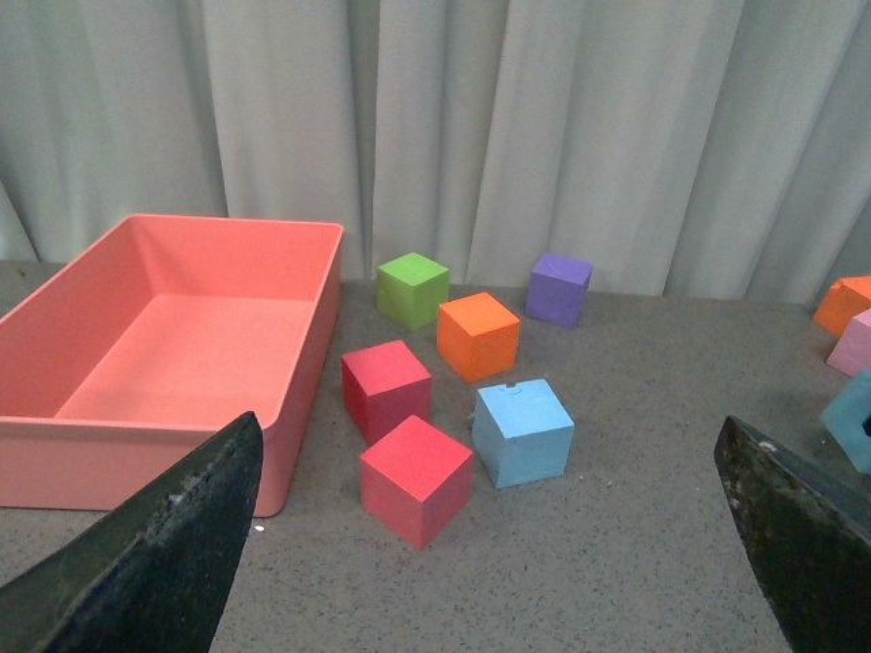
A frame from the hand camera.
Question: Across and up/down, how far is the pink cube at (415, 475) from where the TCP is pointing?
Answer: Jog 2.3 centimeters left and 20.6 centimeters down.

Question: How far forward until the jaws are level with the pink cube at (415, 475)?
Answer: I'd say 19.8 centimeters.

